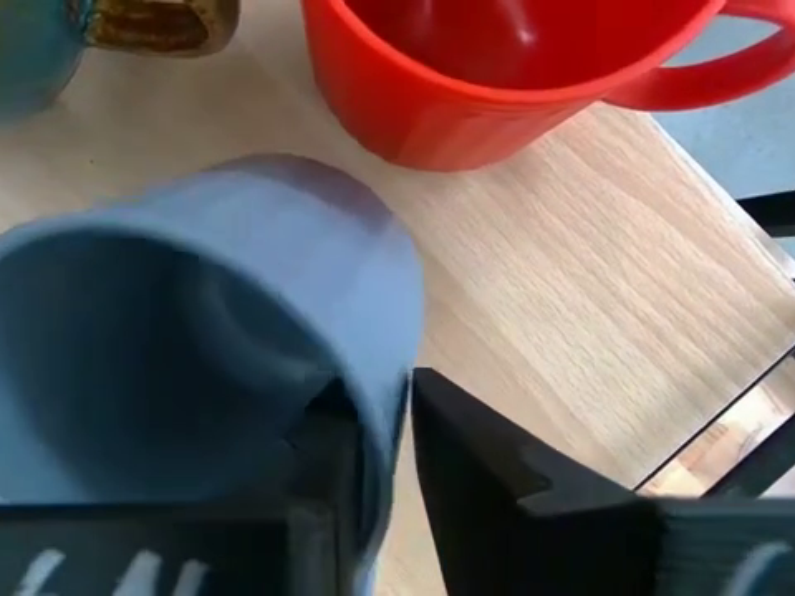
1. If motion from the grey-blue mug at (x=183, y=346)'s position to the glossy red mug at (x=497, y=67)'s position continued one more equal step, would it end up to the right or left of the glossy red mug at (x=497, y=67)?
right
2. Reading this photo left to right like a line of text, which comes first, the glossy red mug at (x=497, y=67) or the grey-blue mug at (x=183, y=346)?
the grey-blue mug
